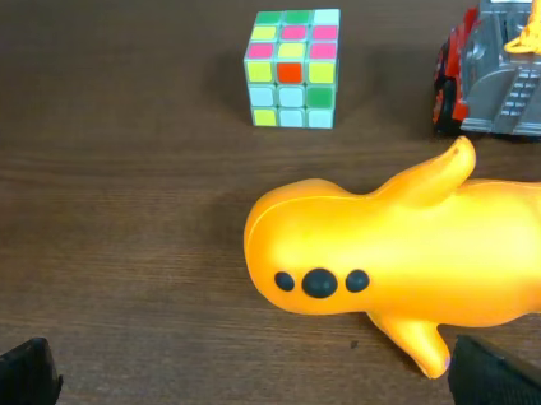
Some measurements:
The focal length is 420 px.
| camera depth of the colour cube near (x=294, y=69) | 255 millimeters |
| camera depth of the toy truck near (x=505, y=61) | 213 millimeters |
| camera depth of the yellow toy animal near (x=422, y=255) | 164 millimeters |
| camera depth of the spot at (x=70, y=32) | 415 millimeters |
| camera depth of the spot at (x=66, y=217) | 269 millimeters |
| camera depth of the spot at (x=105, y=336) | 216 millimeters |
